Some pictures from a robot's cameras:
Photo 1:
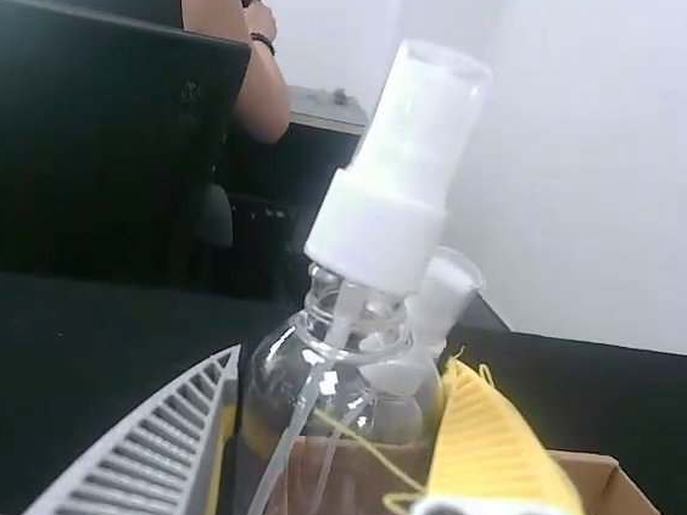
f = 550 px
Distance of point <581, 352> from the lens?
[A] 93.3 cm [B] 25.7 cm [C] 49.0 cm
[C]
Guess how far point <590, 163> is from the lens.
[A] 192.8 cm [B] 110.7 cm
[B]
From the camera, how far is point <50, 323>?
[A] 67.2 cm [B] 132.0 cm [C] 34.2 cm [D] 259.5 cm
[C]
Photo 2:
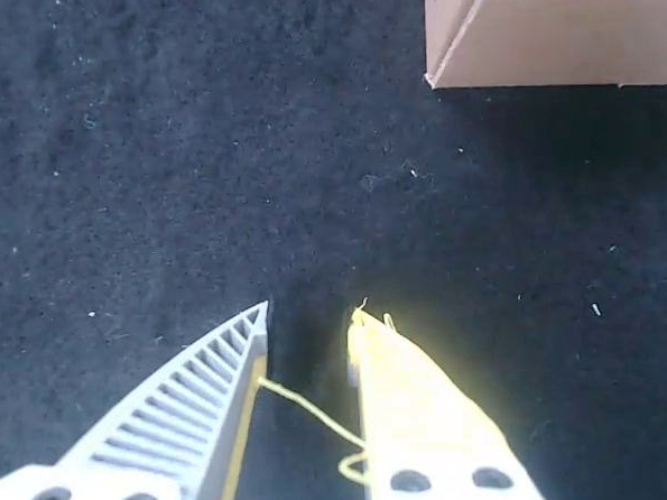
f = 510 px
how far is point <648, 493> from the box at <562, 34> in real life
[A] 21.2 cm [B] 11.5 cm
[B]
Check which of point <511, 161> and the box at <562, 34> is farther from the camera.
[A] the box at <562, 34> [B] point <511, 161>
[B]
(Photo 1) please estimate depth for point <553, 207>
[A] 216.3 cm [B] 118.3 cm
[B]
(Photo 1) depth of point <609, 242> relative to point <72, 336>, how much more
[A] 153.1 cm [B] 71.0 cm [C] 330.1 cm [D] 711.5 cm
[B]
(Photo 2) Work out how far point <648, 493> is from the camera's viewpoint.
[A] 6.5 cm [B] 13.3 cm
[B]
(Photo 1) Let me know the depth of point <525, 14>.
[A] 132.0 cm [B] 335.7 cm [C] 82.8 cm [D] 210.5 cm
[A]
